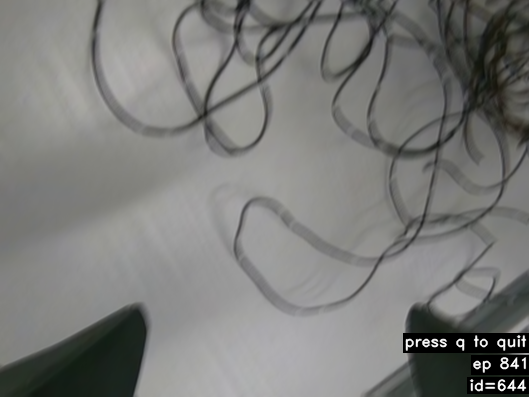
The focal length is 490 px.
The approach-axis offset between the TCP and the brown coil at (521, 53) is 20.0 cm.
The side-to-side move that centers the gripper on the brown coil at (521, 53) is 14.7 cm right.
